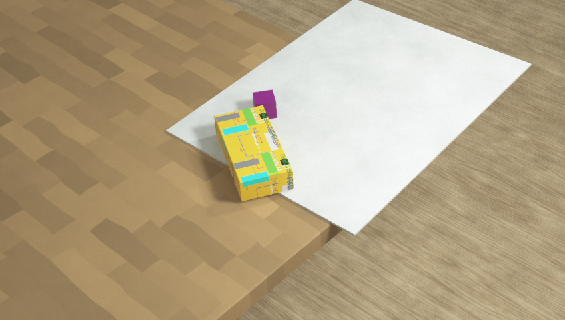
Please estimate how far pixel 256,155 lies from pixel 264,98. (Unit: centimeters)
11.6

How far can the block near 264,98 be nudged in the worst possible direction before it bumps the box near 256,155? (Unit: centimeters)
0.8

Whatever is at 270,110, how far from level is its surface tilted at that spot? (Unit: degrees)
90

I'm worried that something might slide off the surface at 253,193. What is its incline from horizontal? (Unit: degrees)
90

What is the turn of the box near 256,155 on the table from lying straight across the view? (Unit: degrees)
74

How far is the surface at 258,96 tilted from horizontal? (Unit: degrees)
0

